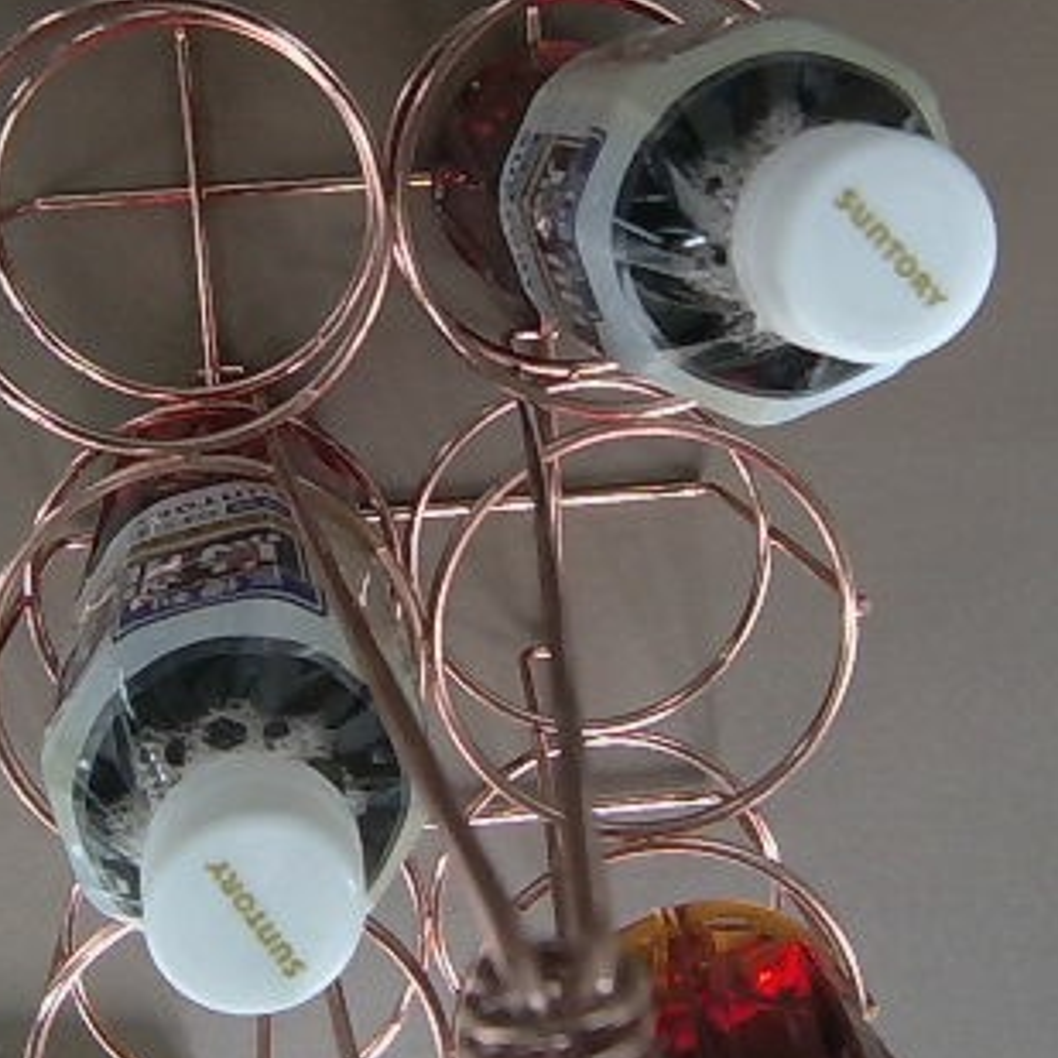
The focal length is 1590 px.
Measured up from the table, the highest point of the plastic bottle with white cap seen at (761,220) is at 8 in.
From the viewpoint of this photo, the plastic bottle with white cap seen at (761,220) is 8 in away.
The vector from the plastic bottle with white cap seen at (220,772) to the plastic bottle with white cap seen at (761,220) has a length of 4 in.
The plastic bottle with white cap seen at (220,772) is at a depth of 9 in.
